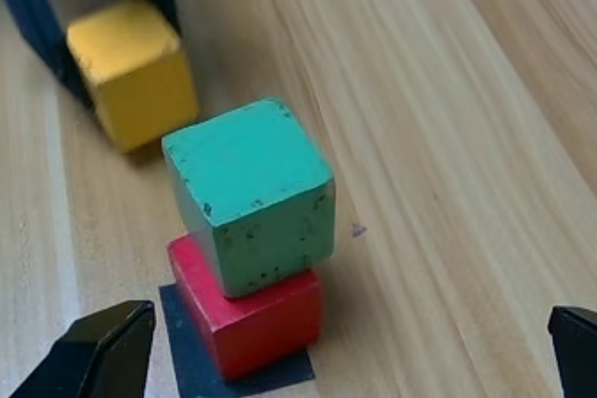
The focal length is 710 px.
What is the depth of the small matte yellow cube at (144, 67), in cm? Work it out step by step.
Physical span: about 4.1 cm
Opposite edges: (89, 91), (182, 52)
Apparent span = sqrt((182 - 89)^2 + (91 - 52)^2) = 101 px
Depth = focal length * physical span / apparent span = 710 * 4.1 / 101 = 28.8 cm
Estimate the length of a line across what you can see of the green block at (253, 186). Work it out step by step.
Physical span: about 5.5 cm
Opposite edges: (227, 114), (287, 276)
Apparent span = sqrt((287 - 227)^2 + (276 - 114)^2) = 173 px
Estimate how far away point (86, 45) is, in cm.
28.9
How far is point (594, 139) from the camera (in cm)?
31.9
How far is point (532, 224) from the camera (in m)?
0.293
